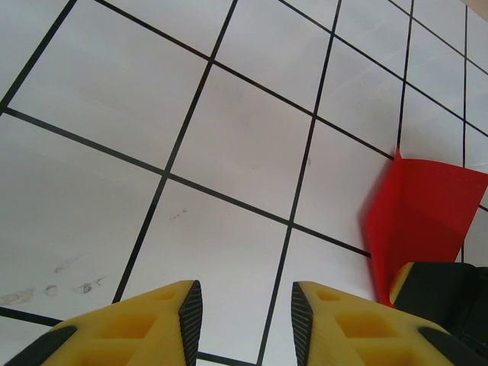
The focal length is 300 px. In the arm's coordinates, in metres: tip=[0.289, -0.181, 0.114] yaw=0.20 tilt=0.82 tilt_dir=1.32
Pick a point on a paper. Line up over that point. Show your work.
Paper: at (423, 213)
Going straight down, the gripper lands at: (172, 279)
Gap right in the image ~ 0.236 m
Gap up in the image ~ 0.056 m
Image right, in the arm's axes = (cos(yaw), sin(yaw)) = (cos(0.20), sin(0.20)) = (0.980, 0.199)
Image up, in the arm's axes = (-sin(yaw), cos(yaw)) = (-0.199, 0.980)
Move = gap right * image right + gap up * image up = 0.236 * (0.980, 0.199) + 0.056 * (-0.199, 0.980) = (0.220, 0.102) m
Target = tip + move = (0.289, -0.181) + (0.220, 0.102) = (0.509, -0.079) m
Distance to move = sqrt(0.220**2 + 0.102**2) = 0.242 m
Already lined up (within 0.02 m)? 0.242 >= 0.02, so no
